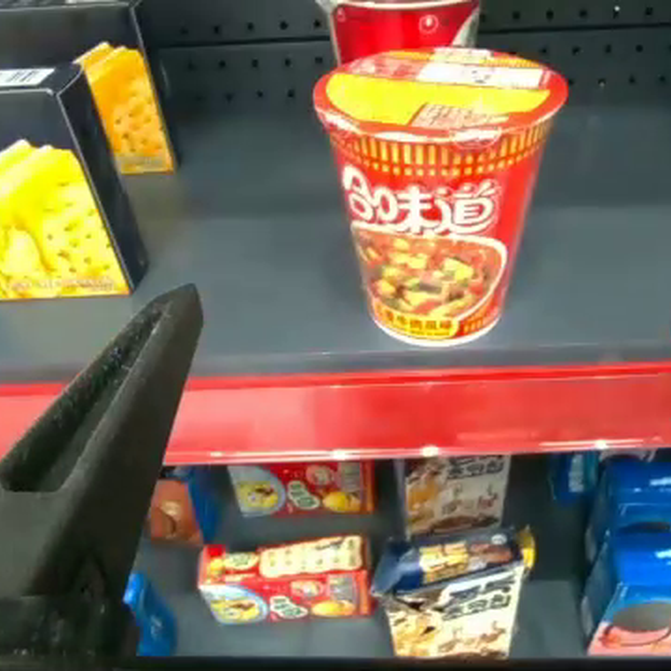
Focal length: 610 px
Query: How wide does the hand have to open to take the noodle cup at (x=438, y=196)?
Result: Close to 72 mm.
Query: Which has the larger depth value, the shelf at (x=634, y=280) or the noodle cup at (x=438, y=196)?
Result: It would be the shelf.
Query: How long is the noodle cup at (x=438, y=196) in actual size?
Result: It's about 111 mm long.
